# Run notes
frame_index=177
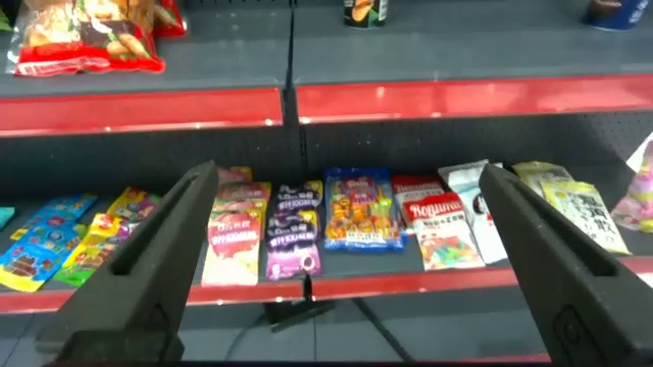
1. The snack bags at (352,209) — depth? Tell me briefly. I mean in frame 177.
Roughly 72.8 cm from the viewpoint.
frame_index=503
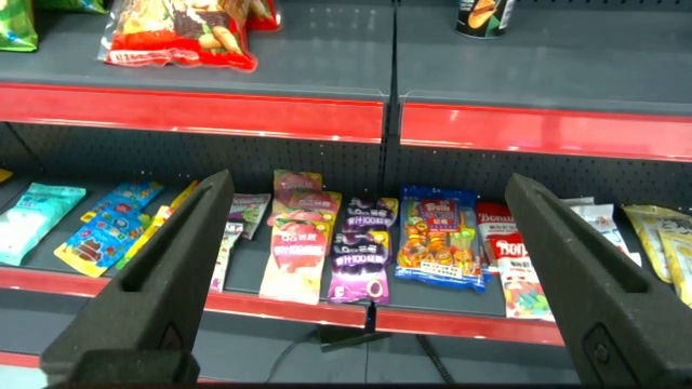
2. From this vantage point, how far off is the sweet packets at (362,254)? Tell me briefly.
Roughly 68.5 cm.
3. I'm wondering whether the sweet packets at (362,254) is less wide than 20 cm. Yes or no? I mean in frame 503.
yes
